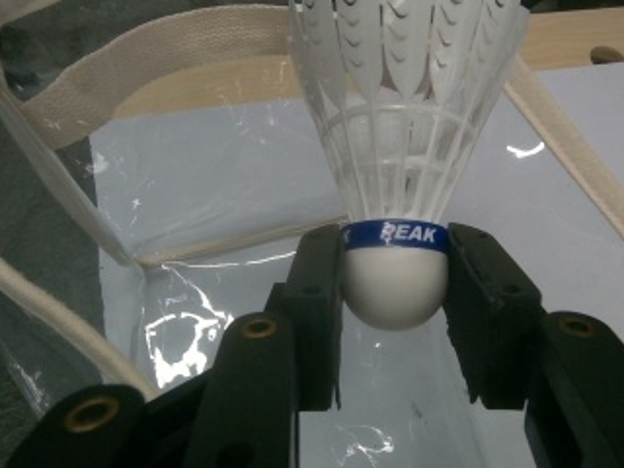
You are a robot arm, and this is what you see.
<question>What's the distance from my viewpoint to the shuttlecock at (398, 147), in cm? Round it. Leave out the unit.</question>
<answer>9</answer>
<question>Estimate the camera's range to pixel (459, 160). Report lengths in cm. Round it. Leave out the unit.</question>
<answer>9</answer>
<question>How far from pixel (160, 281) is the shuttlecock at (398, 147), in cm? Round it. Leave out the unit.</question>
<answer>26</answer>
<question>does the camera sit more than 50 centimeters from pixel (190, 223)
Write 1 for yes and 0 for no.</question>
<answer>0</answer>
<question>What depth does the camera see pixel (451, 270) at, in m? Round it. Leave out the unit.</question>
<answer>0.09</answer>
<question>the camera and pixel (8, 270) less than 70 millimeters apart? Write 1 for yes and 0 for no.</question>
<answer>0</answer>
